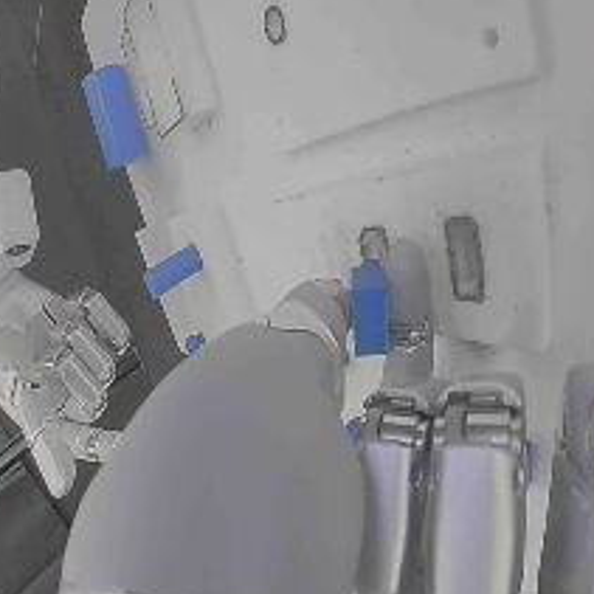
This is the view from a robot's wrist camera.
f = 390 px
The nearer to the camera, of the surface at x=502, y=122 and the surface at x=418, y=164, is the surface at x=502, y=122.
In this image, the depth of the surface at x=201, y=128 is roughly 0.219 metres.
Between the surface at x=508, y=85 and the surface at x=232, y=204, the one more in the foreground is the surface at x=508, y=85.
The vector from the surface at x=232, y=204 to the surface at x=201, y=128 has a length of 0.041 metres.
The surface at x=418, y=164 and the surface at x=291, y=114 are 0.060 metres apart.
